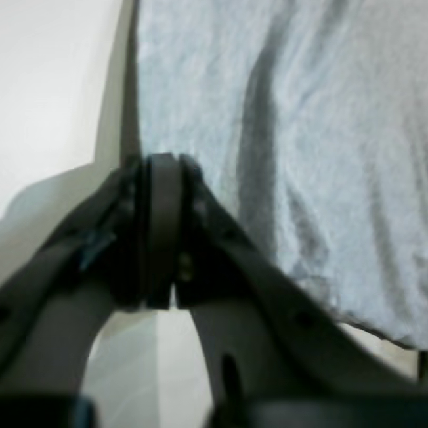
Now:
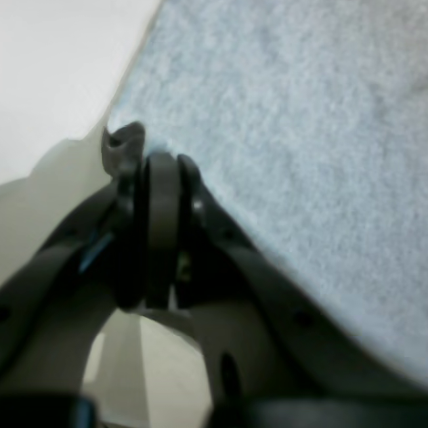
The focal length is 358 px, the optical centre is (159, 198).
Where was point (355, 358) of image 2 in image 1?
on the gripper
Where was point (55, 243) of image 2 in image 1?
on the gripper
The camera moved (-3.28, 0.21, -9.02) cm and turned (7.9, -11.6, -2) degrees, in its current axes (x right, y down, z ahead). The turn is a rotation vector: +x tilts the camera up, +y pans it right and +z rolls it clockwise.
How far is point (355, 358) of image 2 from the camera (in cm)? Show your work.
Same point in image 1: it moves with the camera, so can't triangulate
Estimated depth ~ 5.6 cm
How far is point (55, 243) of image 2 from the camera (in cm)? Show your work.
Same point in image 1: it moves with the camera, so can't triangulate
Estimated depth ~ 8.3 cm
